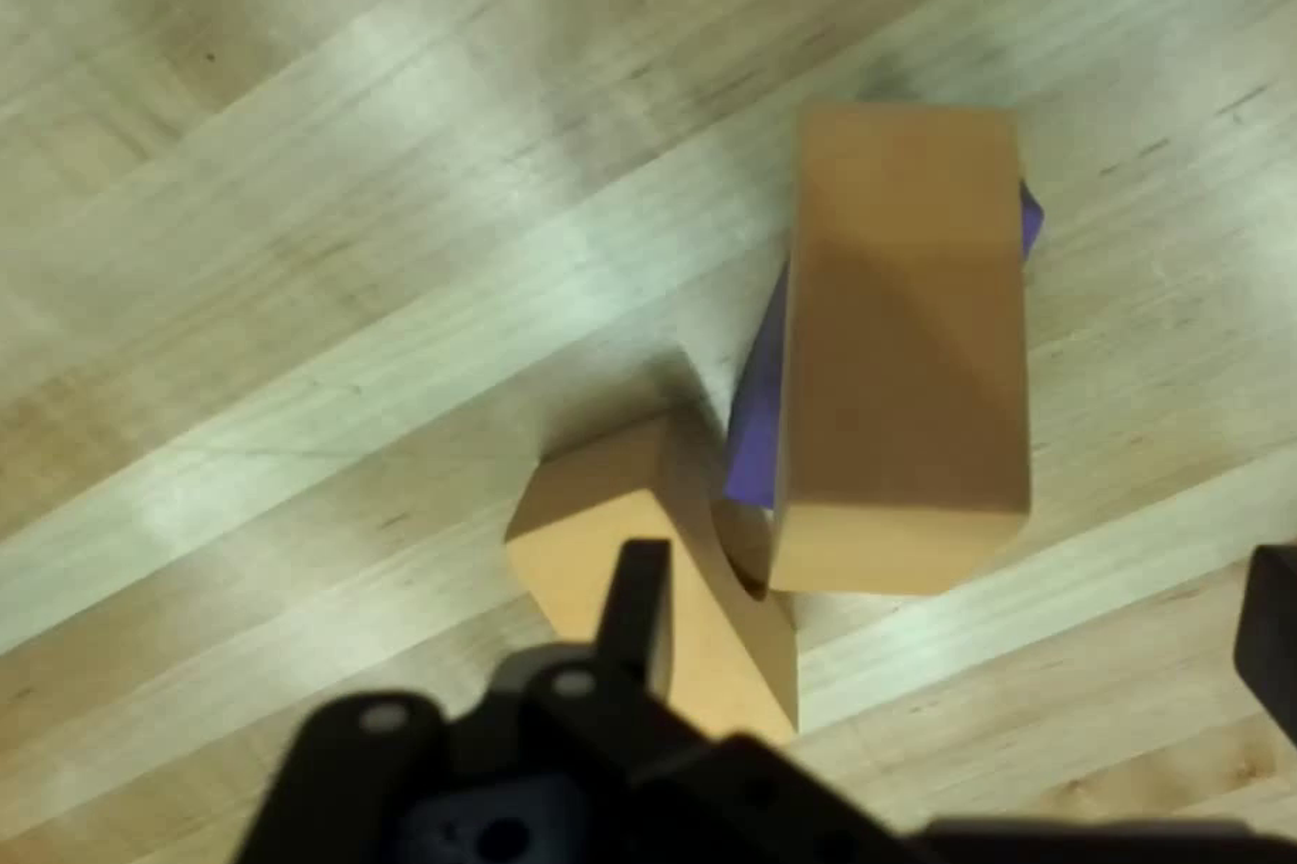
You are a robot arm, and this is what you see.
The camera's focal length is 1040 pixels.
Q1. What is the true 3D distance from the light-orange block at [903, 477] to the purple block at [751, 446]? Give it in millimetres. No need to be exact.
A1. 59 millimetres

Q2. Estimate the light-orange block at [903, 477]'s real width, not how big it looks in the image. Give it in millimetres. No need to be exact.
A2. 38 millimetres

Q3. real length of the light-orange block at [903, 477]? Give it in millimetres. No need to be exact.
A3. 85 millimetres

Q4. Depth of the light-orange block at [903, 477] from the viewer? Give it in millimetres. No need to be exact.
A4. 158 millimetres

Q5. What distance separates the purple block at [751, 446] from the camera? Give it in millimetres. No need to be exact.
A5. 212 millimetres

